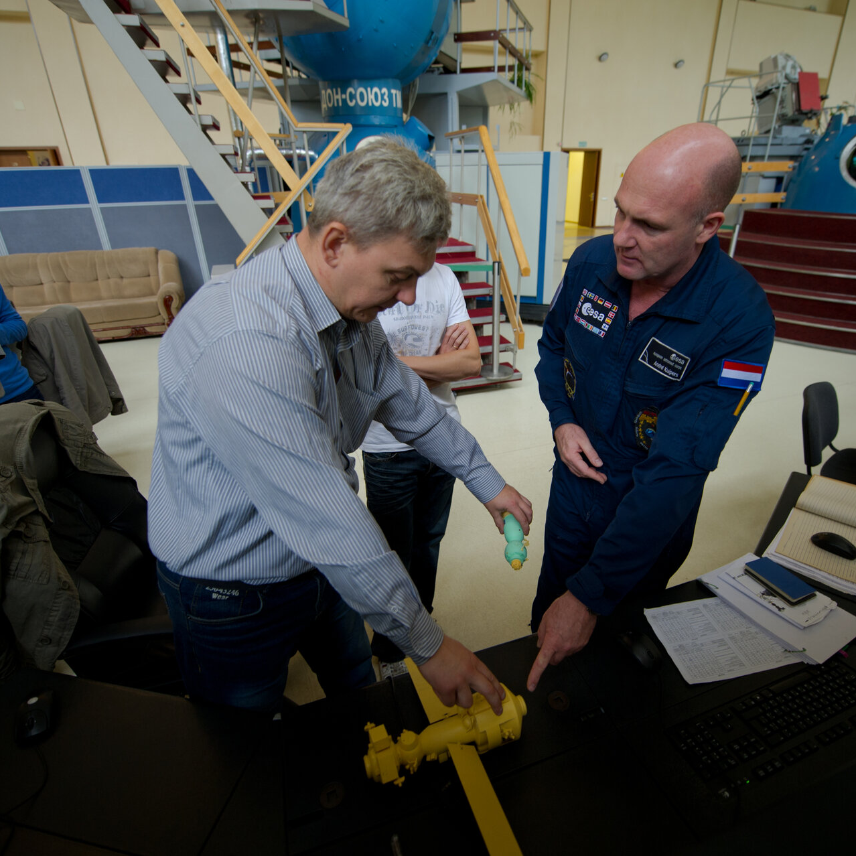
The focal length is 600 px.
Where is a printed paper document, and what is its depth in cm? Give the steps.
Position in the image: (714, 642)
Edge pixels: (644, 616), (799, 661)
Size in the image = √((799 − 644)² + (661 − 616)²) = 161 px
Physical size ≈ 31.5 cm
Depth = focal length × physical size / size in the image = 600 × 31.5 / 161 = 117.4 cm
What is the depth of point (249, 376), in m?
0.845
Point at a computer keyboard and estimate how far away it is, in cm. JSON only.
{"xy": [778, 727], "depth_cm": 99.8}
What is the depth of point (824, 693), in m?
1.060
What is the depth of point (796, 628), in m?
1.203
